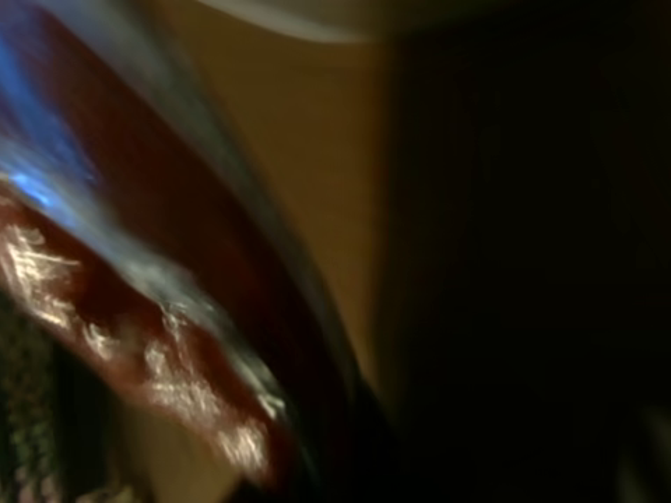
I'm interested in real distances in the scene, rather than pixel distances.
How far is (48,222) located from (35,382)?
1.247ft

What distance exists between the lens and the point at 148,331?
0.068 meters

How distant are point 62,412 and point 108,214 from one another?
0.397 metres

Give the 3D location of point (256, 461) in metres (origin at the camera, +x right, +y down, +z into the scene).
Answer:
(-0.012, 0.031, 0.067)

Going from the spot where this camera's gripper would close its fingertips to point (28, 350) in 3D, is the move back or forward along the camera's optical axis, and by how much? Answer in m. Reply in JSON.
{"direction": "forward", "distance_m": 0.265}

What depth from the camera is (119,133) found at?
6.3 centimetres

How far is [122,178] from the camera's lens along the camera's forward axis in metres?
0.063

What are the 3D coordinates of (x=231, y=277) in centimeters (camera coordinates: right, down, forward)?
(-1.6, 0.4, 6.7)

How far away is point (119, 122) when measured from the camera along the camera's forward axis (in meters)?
0.063

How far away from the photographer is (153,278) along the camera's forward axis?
0.213 ft

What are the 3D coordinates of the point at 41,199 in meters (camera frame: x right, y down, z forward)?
(-0.042, -0.007, 0.063)

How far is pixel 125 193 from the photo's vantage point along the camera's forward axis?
0.208 ft

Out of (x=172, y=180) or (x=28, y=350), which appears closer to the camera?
(x=172, y=180)

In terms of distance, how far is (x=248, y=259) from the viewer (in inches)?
2.68

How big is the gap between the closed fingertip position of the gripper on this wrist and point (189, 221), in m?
0.052

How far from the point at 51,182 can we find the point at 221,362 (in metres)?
0.036

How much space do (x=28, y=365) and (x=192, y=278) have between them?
38.4cm

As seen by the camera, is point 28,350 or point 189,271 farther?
point 28,350

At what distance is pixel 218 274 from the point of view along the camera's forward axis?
67 millimetres

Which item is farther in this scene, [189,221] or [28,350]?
[28,350]

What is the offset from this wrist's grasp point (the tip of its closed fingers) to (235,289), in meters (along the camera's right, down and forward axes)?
(-0.011, -0.029, -0.028)

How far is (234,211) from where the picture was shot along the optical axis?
68 millimetres
